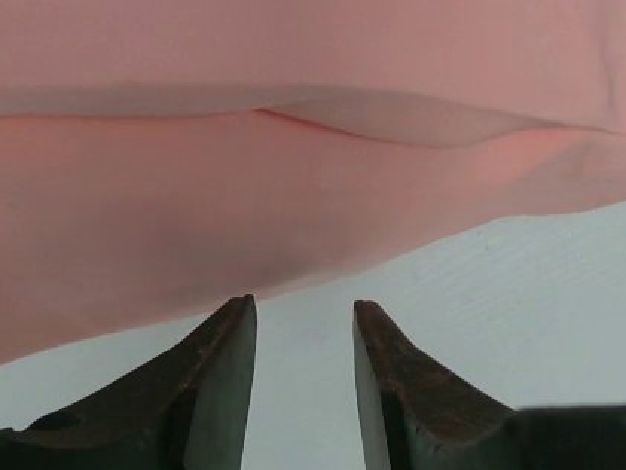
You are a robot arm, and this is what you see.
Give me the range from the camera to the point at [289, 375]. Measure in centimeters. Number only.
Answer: 22.7
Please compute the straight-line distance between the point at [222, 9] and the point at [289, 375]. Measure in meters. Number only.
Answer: 0.135
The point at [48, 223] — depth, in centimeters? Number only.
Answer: 16.7
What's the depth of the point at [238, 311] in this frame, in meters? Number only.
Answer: 0.134
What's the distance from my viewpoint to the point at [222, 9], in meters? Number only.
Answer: 0.160
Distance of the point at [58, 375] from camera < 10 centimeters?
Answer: Nope
